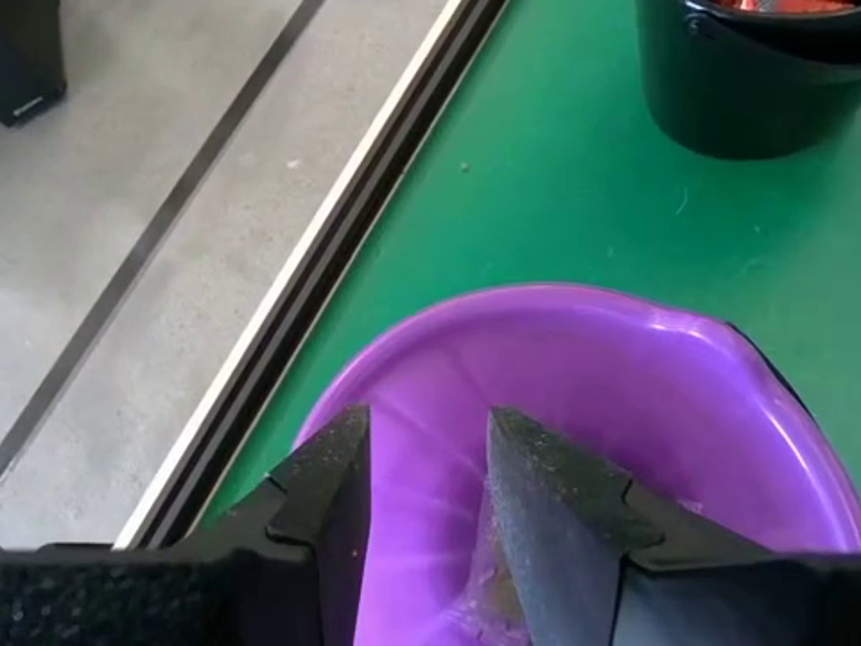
Determine if the end effector, advanced 0.1 meters along its pointing direction, would still be short of the black cup at (761,79). yes
The black cup at (761,79), left of the hand or right of it? Answer in a sentence. It's right for the black cup at (761,79).
Determine the left-right offset of the purple cup at (634,374) from the fingertips. Report lengths in metres. Answer in a sentence. It's 0.077 meters to the right.
